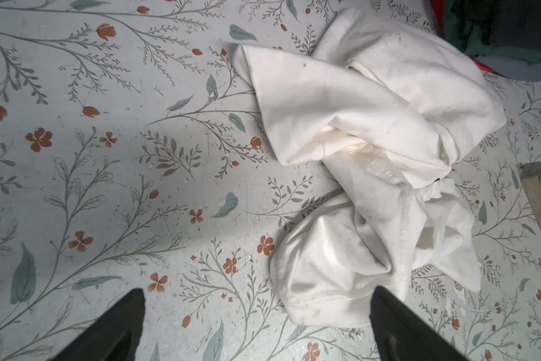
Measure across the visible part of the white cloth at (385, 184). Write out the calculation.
True size: about 32.0 cm
Opposite edges: (355, 9), (405, 295)
Size in pixels = sqrt((405 - 355)^2 + (295 - 9)^2) = 290 px
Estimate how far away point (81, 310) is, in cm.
15.9
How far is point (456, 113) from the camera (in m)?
0.24
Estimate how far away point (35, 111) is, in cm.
17.6
